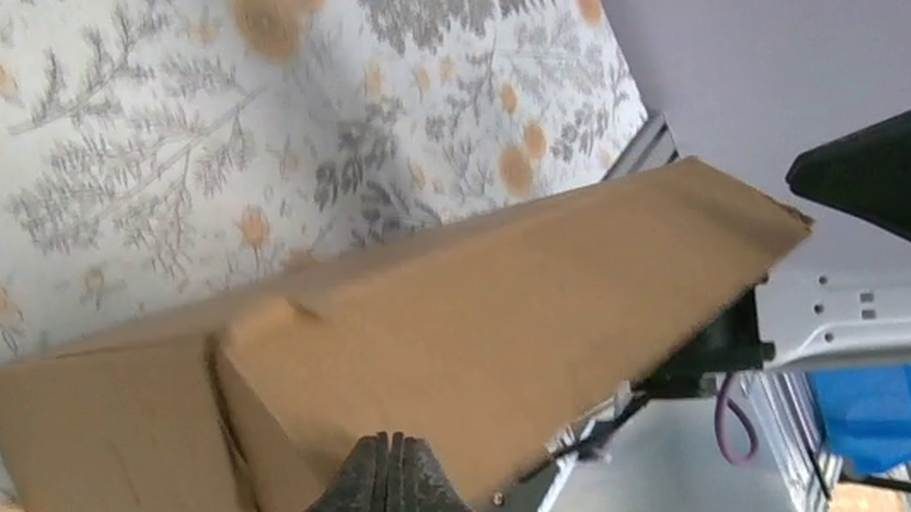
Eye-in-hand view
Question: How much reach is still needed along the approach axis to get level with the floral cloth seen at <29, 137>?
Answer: 18.8 cm

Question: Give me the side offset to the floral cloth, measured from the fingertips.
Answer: Left: 15.8 cm

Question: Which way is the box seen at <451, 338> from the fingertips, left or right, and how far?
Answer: Right: 1.3 cm

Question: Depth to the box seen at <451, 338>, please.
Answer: 18.1 cm

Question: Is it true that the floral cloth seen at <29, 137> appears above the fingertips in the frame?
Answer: Yes

